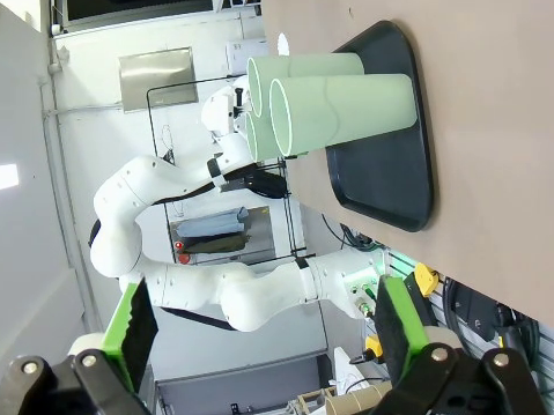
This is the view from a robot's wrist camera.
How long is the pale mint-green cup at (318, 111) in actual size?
16.9 centimeters

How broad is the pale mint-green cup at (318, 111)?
7.0 centimeters

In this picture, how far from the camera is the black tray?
58.3 centimeters

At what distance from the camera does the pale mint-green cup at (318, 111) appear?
42.1 centimeters

